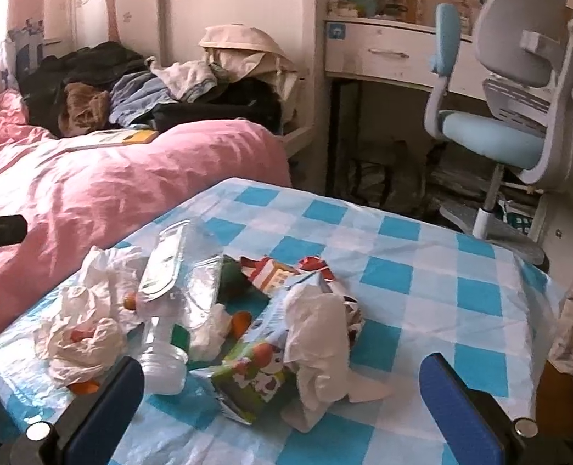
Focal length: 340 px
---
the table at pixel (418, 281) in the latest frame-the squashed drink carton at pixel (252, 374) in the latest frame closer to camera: squashed drink carton
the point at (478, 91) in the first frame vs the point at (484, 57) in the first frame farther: point at (478, 91) in the first frame
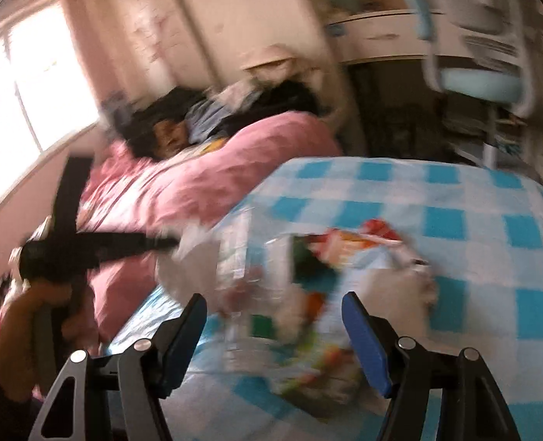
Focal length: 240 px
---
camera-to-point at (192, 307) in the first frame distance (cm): 27
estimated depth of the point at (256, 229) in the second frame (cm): 34
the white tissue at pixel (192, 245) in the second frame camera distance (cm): 23
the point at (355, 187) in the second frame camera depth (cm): 34
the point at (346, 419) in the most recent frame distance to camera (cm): 12
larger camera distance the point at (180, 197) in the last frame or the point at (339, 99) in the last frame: point at (339, 99) in the last frame
